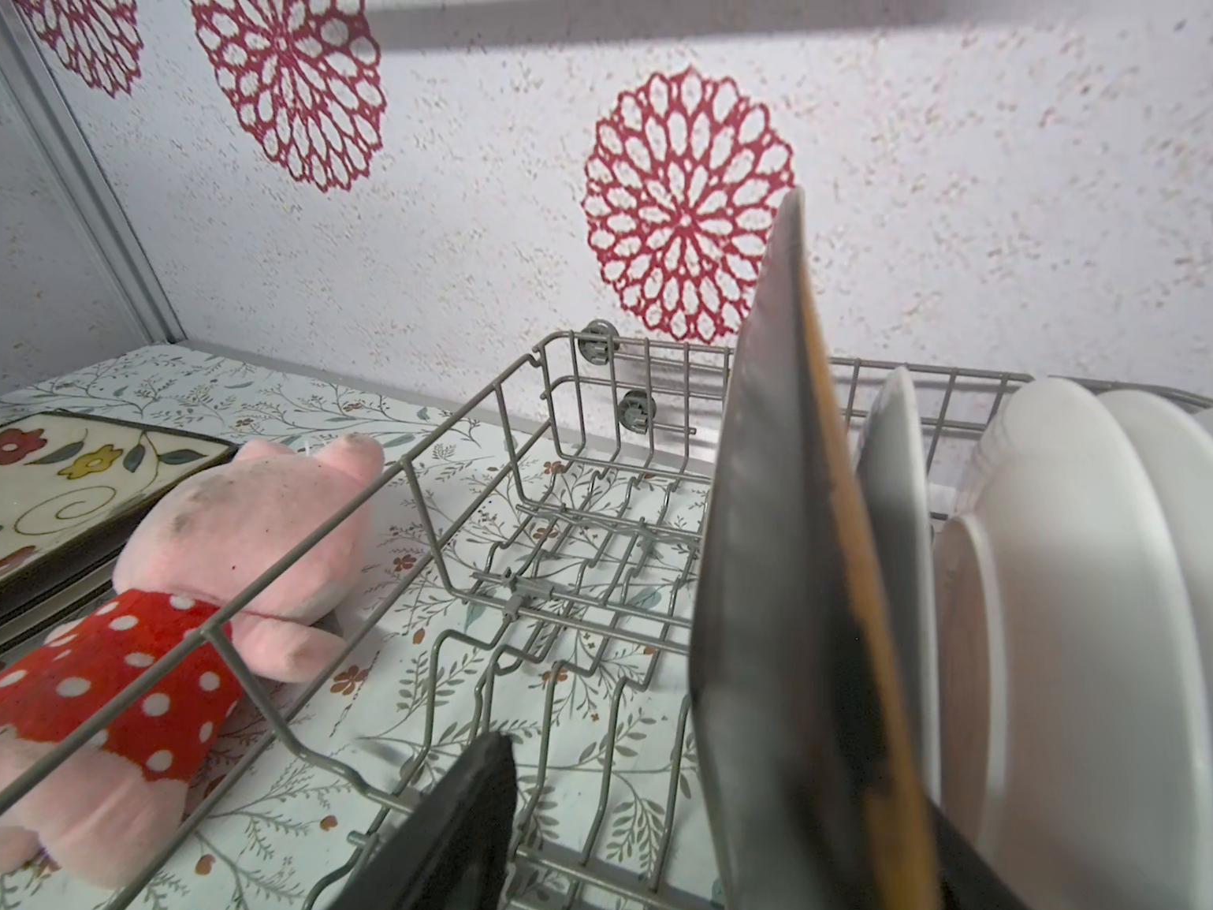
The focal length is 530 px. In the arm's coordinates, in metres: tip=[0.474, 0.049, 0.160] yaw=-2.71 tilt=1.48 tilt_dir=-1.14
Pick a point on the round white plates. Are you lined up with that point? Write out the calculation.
Round white plates: at (1155, 654)
Spot straight below the gripper: below the image
Gap right in the image ~ 0.082 m
Gap up in the image ~ 0.006 m
Image right, in the arm's axes = (cos(yaw), sin(yaw)) = (cos(-2.71), sin(-2.71)) = (-0.908, -0.418)
Image up, in the arm's axes = (-sin(yaw), cos(yaw)) = (0.418, -0.908)
Move = gap right * image right + gap up * image up = 0.082 * (-0.908, -0.418) + 0.006 * (0.418, -0.908) = (-0.072, -0.040) m
Goal = tip + move = (0.474, 0.049) + (-0.072, -0.040) = (0.402, 0.009) m
Distance to move = sqrt((-0.072)**2 + (-0.040)**2) = 0.082 m
Lined up (within 0.02 m)? 0.082 >= 0.02, so no
